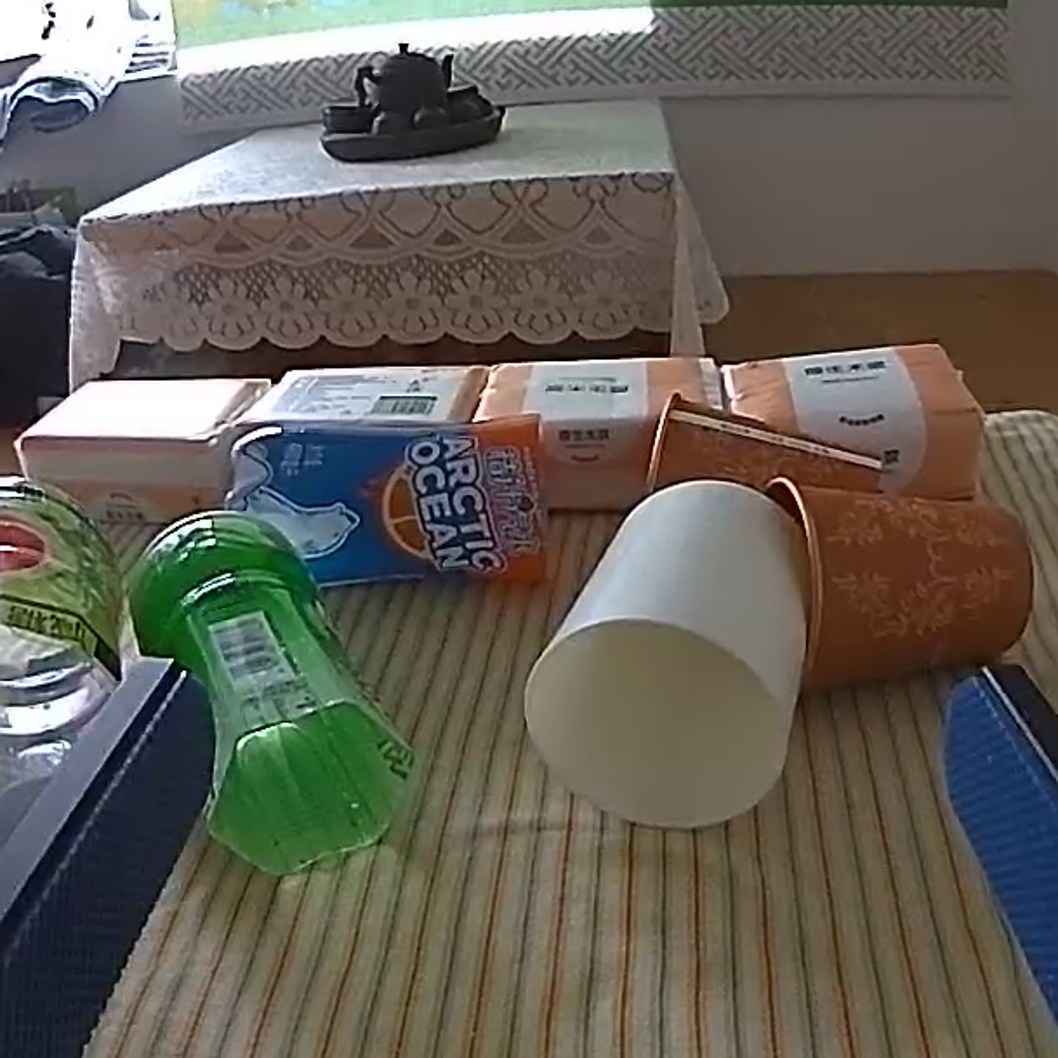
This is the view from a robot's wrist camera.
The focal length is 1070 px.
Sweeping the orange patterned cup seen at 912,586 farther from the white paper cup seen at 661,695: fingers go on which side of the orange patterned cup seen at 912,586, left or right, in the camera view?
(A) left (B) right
(A) left
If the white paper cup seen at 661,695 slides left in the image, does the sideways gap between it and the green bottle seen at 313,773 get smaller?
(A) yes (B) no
(A) yes
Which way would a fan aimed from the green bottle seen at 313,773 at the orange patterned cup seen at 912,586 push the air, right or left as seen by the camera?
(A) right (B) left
(A) right
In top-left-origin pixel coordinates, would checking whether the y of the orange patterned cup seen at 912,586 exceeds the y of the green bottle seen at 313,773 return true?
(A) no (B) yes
(A) no
